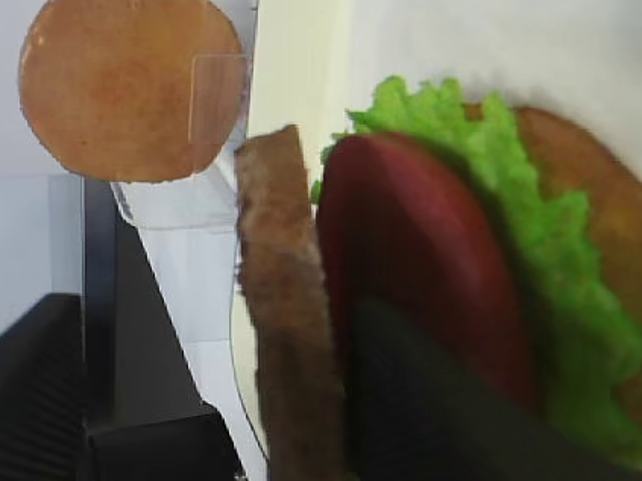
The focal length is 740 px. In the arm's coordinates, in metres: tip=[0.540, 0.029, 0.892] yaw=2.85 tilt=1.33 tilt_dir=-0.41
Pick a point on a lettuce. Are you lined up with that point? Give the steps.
Lettuce: at (591, 345)
Going straight down, the gripper lands at: (464, 308)
Offset right in the image ≈ 0.021 m
Offset up in the image ≈ 0.002 m
Image right, in the arm's axes = (cos(yaw), sin(yaw)) = (cos(2.85), sin(2.85)) = (-0.958, 0.287)
Image up, in the arm's axes = (-sin(yaw), cos(yaw)) = (-0.287, -0.958)
Move = offset right * image right + offset up * image up = 0.021 * (-0.958, 0.287) + 0.002 * (-0.287, -0.958) = (-0.021, 0.004) m
Goal = tip + move = (0.540, 0.029) + (-0.021, 0.004) = (0.519, 0.033) m
Length of the move = sqrt((-0.021)^2 + 0.004^2) = 0.021 m
Lined up (within 0.02 m)? 0.021 >= 0.02, so no
